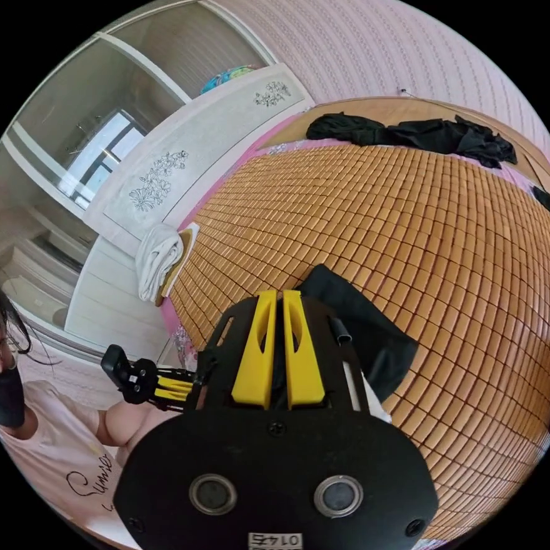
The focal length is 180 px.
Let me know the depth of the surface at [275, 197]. approx. 59.5 centimeters
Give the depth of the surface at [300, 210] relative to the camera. approx. 48.2 centimeters
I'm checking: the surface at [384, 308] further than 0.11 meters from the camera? yes
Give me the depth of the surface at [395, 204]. approx. 34.1 centimeters
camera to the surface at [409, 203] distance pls approx. 32.4 centimeters
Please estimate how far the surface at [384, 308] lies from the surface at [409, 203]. approx. 26.9 centimeters
